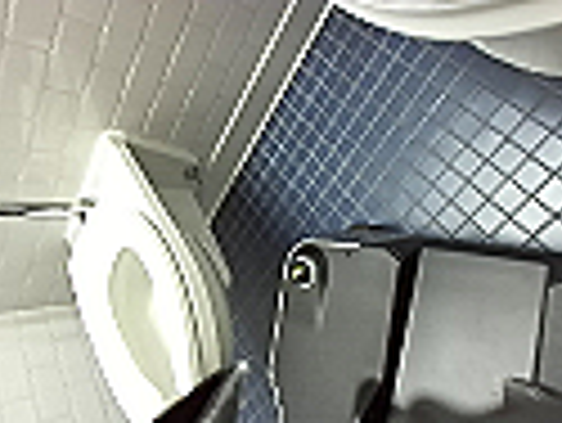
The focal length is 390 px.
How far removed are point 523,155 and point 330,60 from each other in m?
0.53

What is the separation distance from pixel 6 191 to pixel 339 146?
79.0 centimetres

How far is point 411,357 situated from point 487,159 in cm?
40.5

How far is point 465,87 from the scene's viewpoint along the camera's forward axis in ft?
2.48

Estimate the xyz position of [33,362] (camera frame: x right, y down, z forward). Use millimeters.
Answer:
(-693, 424, 1126)

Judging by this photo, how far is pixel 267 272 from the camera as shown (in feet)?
3.81

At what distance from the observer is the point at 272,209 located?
45.35 inches

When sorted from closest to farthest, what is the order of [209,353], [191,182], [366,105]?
[209,353]
[366,105]
[191,182]

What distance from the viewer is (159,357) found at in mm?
846

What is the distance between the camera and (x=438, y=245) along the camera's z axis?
68.2 centimetres

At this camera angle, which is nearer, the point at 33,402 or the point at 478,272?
the point at 478,272

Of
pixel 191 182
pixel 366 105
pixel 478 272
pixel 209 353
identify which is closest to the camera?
pixel 478 272

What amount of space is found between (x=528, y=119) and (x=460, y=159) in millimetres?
134

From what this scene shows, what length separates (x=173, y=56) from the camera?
926mm

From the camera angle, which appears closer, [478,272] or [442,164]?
[478,272]

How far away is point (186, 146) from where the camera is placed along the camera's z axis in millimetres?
1124

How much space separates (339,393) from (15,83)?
0.83 metres

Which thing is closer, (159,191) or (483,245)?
(483,245)

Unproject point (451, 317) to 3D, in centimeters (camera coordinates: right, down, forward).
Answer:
(24.2, 14.9, 54.1)

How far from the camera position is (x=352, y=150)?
0.95 m

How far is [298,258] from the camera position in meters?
0.70

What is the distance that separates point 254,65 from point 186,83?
7.53 inches

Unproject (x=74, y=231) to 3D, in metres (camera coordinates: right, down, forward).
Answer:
(-0.546, 0.054, 1.063)
